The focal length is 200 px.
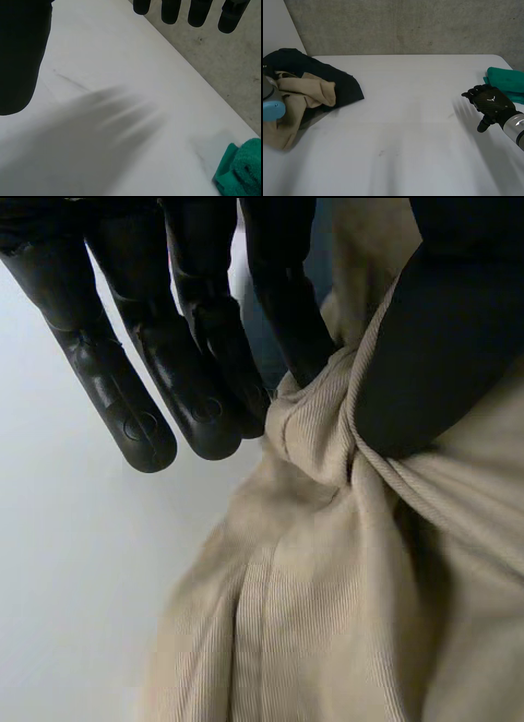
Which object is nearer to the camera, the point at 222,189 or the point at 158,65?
the point at 222,189

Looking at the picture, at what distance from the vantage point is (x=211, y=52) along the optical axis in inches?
24.65

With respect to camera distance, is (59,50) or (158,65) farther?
(158,65)

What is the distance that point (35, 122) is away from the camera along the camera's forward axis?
17.8 centimetres

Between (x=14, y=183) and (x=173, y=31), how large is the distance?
2.117 feet

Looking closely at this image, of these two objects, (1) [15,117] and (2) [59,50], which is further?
(2) [59,50]

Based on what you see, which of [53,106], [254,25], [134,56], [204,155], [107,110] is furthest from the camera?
[254,25]

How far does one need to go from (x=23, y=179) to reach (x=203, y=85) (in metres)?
0.546

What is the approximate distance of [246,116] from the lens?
61.4cm

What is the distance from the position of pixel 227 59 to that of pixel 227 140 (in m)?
0.292

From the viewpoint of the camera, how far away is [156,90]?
0.364 m

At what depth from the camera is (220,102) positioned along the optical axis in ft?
1.942

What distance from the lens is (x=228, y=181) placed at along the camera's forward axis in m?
0.262

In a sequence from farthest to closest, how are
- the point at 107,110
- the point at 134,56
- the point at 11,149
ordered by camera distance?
1. the point at 134,56
2. the point at 107,110
3. the point at 11,149

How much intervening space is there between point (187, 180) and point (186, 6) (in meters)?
0.561

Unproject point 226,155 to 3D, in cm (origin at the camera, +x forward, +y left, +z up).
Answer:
(35.7, -17.1, -10.2)

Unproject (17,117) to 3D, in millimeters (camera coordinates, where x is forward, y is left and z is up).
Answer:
(171, 96, -16)

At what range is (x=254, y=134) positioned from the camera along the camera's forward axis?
59.1 centimetres

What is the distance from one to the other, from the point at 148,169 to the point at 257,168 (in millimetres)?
142

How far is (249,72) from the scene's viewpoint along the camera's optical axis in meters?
0.583

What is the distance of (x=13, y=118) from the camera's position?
0.169m

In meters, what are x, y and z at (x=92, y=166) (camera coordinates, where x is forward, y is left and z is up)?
(0.184, 0.034, -0.062)

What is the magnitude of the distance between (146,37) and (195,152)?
1.151 feet
